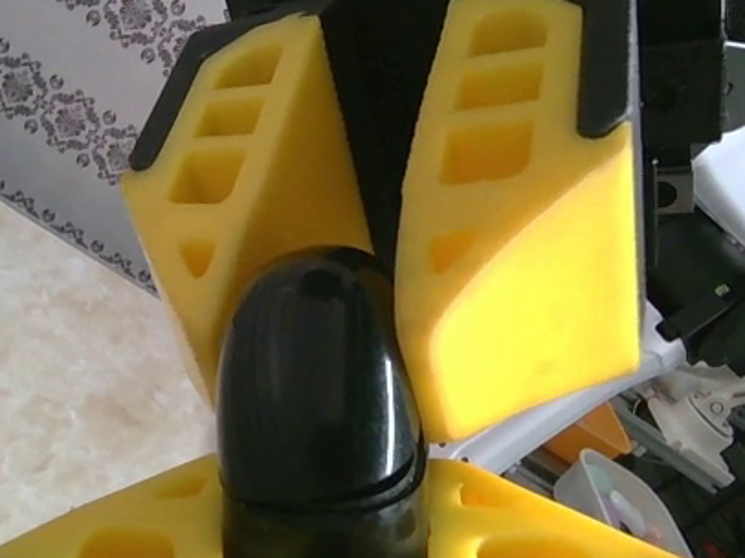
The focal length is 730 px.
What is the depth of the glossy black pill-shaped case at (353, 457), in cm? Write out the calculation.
True size ≈ 2.0 cm
Endpoints: (221, 457), (426, 457)
Size in pixels = 426 − 221 = 205 px
Depth = focal length × true size ÷ size in pixels = 730 × 2.0 ÷ 205 = 7.1 cm
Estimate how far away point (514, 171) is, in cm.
8.7
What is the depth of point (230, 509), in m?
0.067
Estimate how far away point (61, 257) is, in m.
0.672
